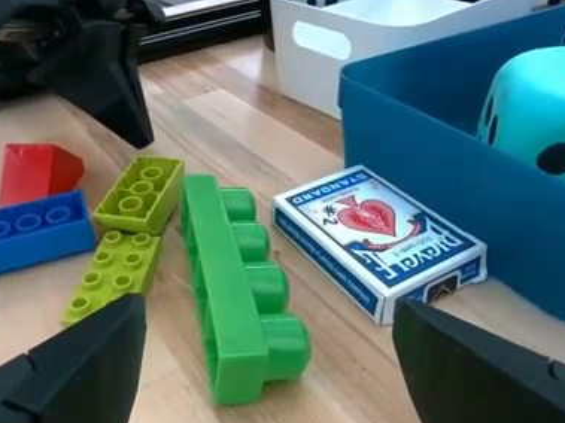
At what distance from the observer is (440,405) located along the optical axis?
0.09m

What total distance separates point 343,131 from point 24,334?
214mm

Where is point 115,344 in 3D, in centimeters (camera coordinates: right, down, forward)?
(-2.9, 2.3, 8.2)

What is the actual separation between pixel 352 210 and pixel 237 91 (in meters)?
0.22

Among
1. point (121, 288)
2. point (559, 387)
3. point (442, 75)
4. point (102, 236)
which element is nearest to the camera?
point (559, 387)

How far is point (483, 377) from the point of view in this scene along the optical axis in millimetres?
79

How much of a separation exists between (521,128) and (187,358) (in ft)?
0.61

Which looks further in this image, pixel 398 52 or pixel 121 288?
pixel 398 52

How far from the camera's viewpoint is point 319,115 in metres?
0.40

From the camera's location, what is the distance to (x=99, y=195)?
305mm

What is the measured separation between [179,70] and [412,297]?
34.7cm

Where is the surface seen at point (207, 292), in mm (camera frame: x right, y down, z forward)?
(-31, 34, 200)

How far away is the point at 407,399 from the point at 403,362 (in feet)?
0.35

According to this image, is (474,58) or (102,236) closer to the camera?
(102,236)

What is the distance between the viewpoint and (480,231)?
250 millimetres

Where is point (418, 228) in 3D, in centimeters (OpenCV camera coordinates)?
(6.8, 0.9, 25.6)

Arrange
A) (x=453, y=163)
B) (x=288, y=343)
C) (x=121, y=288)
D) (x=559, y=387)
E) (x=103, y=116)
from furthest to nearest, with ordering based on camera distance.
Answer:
(x=103, y=116) > (x=453, y=163) > (x=121, y=288) > (x=288, y=343) > (x=559, y=387)

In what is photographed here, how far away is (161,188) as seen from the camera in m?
0.28

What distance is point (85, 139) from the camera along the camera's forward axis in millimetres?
365

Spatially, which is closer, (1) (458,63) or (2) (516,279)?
(2) (516,279)

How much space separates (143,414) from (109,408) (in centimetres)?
12.0

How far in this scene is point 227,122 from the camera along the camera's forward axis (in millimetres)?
389

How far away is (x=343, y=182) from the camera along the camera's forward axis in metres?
0.29
